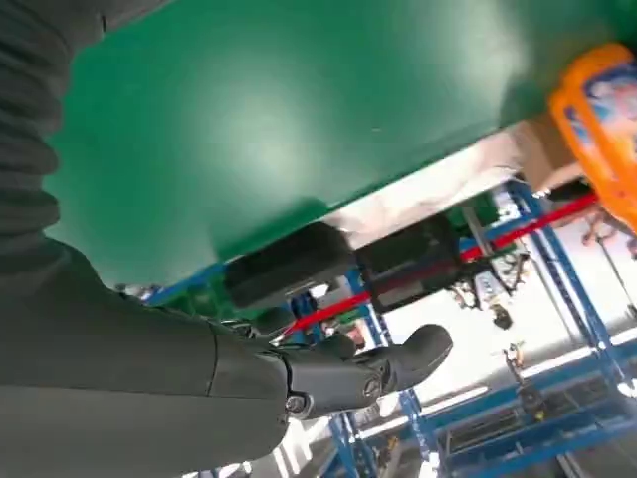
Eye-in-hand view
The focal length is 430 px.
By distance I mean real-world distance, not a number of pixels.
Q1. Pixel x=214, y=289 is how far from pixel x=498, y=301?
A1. The distance is about 2.51 m.

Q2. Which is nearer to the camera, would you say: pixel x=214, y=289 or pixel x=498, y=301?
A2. Pixel x=214, y=289 sits closer.

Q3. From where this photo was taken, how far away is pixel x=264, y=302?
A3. Roughly 0.94 m from the viewpoint.

